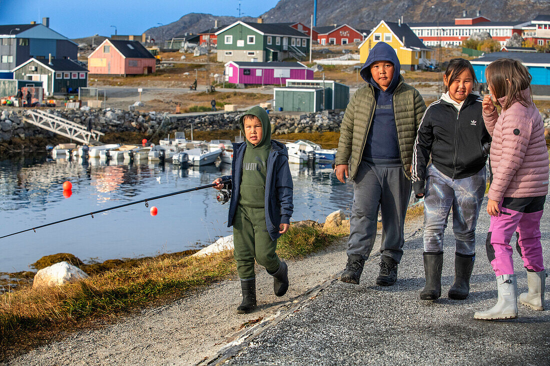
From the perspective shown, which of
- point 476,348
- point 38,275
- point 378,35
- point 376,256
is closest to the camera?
point 476,348

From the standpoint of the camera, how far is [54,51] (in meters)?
60.8

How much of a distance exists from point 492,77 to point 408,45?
6377 centimetres

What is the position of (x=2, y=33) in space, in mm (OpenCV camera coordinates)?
(-28304, -15566, 58812)

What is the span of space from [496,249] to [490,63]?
4.75 ft

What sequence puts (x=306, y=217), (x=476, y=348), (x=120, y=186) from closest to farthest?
1. (x=476, y=348)
2. (x=306, y=217)
3. (x=120, y=186)

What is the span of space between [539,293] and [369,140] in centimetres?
185

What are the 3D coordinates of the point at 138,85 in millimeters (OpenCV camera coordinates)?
(-14719, -10548, 61000)

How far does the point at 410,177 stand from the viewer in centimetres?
489

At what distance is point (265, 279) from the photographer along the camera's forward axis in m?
6.07

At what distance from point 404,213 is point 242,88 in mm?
54508

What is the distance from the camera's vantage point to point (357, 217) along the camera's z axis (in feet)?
16.8

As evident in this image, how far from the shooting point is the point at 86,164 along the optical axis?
36438 millimetres

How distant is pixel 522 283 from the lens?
520cm

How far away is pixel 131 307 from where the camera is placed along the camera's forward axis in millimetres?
5262

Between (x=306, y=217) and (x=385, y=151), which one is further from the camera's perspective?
(x=306, y=217)

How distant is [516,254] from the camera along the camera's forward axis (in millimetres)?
6504

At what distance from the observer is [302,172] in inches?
1384

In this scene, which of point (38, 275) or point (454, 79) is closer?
point (454, 79)

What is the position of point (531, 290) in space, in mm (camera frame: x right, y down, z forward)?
(2043, 857, 4520)

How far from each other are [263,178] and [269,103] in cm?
4458

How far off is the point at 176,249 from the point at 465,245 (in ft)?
41.6
